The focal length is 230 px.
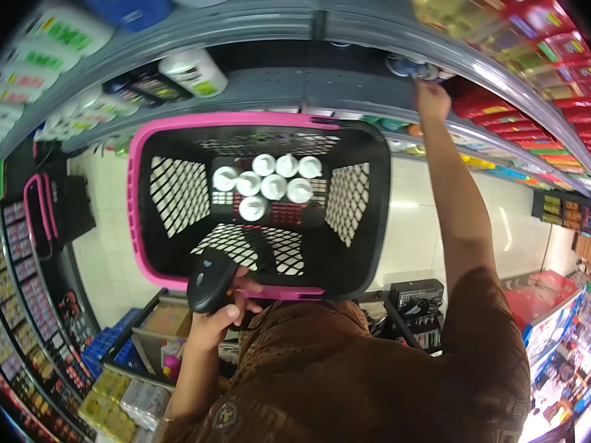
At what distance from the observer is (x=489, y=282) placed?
0.20m

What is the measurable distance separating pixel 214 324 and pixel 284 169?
1.567ft

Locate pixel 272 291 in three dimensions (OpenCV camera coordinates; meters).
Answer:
(-0.050, 0.152, 0.473)

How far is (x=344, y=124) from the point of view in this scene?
0.39 meters

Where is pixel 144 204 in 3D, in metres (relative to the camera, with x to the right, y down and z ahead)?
(-0.357, -0.045, 0.449)

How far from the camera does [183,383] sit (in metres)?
0.28

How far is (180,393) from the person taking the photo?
10.95 inches

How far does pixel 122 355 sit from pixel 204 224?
1.02 meters

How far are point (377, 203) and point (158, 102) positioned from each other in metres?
0.58

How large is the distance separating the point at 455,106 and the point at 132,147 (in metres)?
0.84

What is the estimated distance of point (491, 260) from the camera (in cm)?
24.8

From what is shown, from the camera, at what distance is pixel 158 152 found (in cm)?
53.4

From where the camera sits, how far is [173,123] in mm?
409

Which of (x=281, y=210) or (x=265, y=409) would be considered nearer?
(x=265, y=409)

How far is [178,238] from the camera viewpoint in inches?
24.38

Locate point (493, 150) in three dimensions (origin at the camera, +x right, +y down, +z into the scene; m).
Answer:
(0.890, -0.340, 0.694)

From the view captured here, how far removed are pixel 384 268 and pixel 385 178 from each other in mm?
1335

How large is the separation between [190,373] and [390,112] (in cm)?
74.0

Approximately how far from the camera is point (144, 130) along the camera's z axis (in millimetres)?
384
